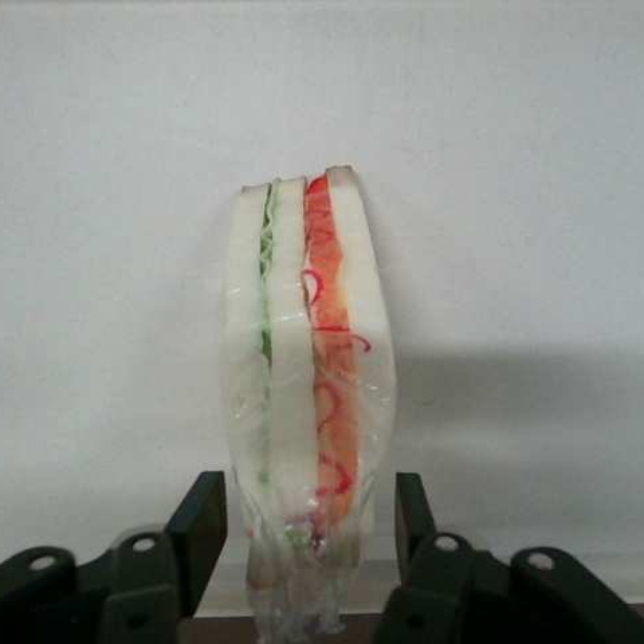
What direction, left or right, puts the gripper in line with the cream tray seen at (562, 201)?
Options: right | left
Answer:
right
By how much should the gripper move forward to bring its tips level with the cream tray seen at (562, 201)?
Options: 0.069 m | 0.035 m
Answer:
0.069 m
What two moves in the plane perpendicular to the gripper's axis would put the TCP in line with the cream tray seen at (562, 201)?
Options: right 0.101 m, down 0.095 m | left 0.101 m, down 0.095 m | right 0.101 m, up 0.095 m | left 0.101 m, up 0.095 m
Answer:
right 0.101 m, up 0.095 m
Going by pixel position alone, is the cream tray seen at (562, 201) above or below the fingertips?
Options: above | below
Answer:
above
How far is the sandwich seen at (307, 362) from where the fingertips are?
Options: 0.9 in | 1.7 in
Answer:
1.7 in
